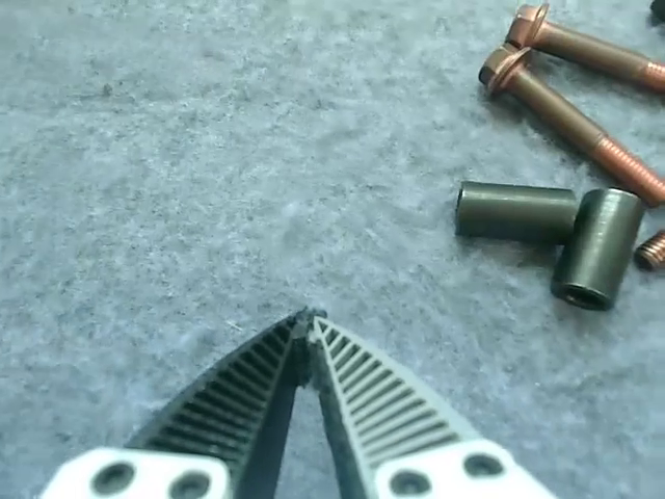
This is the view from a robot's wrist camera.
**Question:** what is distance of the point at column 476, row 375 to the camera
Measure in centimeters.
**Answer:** Approximately 14.6 cm.

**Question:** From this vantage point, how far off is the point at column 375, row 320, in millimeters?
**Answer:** Roughly 156 mm.

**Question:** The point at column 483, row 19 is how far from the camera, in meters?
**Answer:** It's roughly 0.185 m from the lens.

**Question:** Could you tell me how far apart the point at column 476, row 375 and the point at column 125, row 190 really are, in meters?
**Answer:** Somewhere around 0.146 m.

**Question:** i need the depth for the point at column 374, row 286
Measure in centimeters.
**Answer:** I'd say 15.9 cm.

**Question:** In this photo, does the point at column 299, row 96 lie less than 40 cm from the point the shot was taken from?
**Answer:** yes

